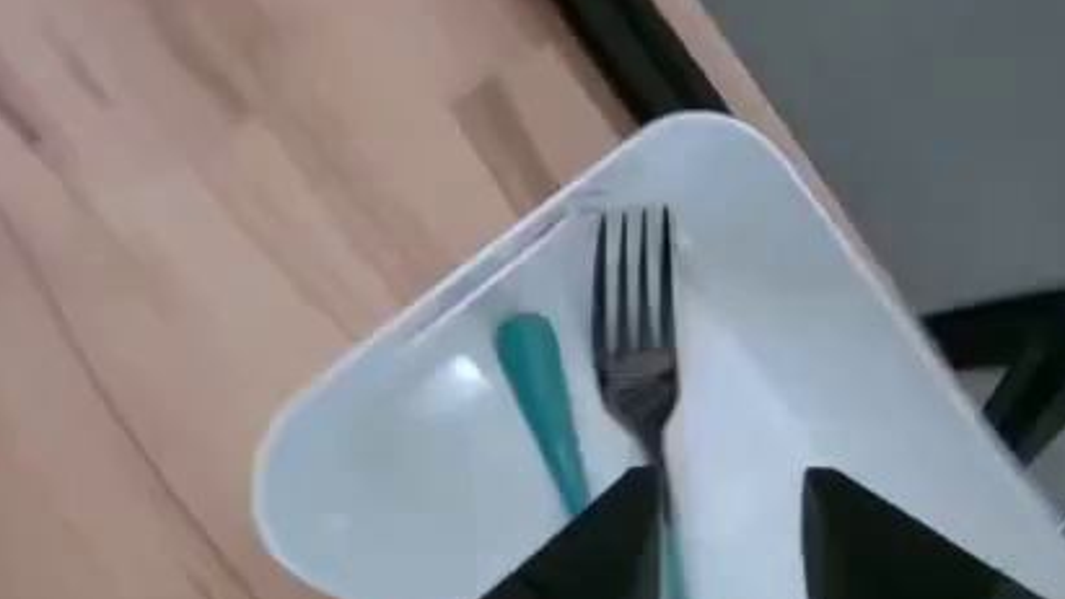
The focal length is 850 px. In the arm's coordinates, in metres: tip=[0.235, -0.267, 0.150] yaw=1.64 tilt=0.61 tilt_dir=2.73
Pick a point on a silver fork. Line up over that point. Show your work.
Silver fork: at (633, 330)
Going straight down, the gripper lands at: (540, 507)
Offset right in the image ≈ 0.025 m
Offset up in the image ≈ 0.052 m
Image right, in the arm's axes = (cos(yaw), sin(yaw)) = (cos(1.64), sin(1.64)) = (-0.069, 0.998)
Image up, in the arm's axes = (-sin(yaw), cos(yaw)) = (-0.998, -0.069)
Move = offset right × image right + offset up × image up = 0.025 × (-0.069, 0.998) + 0.052 × (-0.998, -0.069) = (-0.054, 0.021) m
New position = tip + move = (0.235, -0.267) + (-0.054, 0.021) = (0.181, -0.246) m
Distance to move = √((-0.054)² + 0.021²) = 0.058 m
Lined up before the move (within 0.02 m)? 0.058 ≥ 0.02, so no
